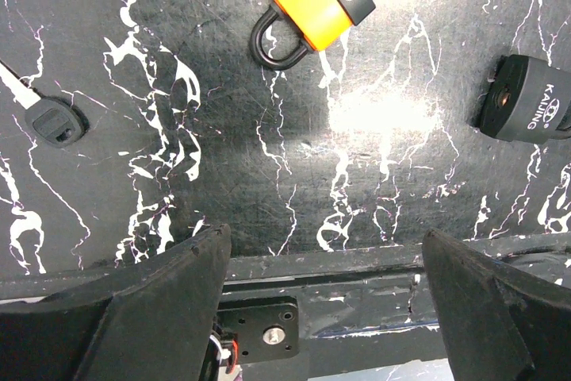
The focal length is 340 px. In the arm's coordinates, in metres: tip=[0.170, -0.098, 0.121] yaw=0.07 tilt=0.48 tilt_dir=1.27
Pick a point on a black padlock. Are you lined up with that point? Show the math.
Black padlock: pixel (540, 106)
Spot straight below the gripper: (298, 155)
Gap right in the image: about 0.165 m
Gap up in the image: about 0.036 m
Image right, in the arm's axes = (cos(yaw), sin(yaw)) = (cos(0.07), sin(0.07)) = (0.998, 0.070)
Image up, in the arm's axes = (-sin(yaw), cos(yaw)) = (-0.070, 0.998)
Move = gap right * image right + gap up * image up = 0.165 * (0.998, 0.070) + 0.036 * (-0.070, 0.998) = (0.162, 0.047) m
Goal = tip + move = (0.170, -0.098) + (0.162, 0.047) = (0.332, -0.051) m
Length of the move = sqrt(0.162^2 + 0.047^2) = 0.169 m
Lined up (within 0.02 m)? 0.169 >= 0.02, so no
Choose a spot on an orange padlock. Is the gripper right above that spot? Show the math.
Orange padlock: pixel (323, 17)
Spot straight below the gripper: (298, 155)
Gap right in the image: about 0.014 m
Gap up in the image: about 0.087 m
Image right, in the arm's axes = (cos(yaw), sin(yaw)) = (cos(0.07), sin(0.07)) = (0.998, 0.070)
Image up, in the arm's axes = (-sin(yaw), cos(yaw)) = (-0.070, 0.998)
Move = gap right * image right + gap up * image up = 0.014 * (0.998, 0.070) + 0.087 * (-0.070, 0.998) = (0.008, 0.088) m
Goal = tip + move = (0.170, -0.098) + (0.008, 0.088) = (0.178, -0.010) m
Length of the move = sqrt(0.008^2 + 0.088^2) = 0.088 m
Lined up (within 0.02 m)? 0.088 >= 0.02, so no
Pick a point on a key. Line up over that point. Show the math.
Key: pixel (52, 119)
Spot straight below the gripper: (298, 155)
Gap right in the image: about -0.148 m
Gap up in the image: about 0.032 m
Image right, in the arm's axes = (cos(yaw), sin(yaw)) = (cos(0.07), sin(0.07)) = (0.998, 0.070)
Image up, in the arm's axes = (-sin(yaw), cos(yaw)) = (-0.070, 0.998)
Move = gap right * image right + gap up * image up = -0.148 * (0.998, 0.070) + 0.032 * (-0.070, 0.998) = (-0.150, 0.022) m
Goal = tip + move = (0.170, -0.098) + (-0.150, 0.022) = (0.020, -0.076) m
Length of the move = sqrt((-0.150)^2 + 0.022^2) = 0.152 m
Lined up already (within 0.02 m)? 0.152 >= 0.02, so no
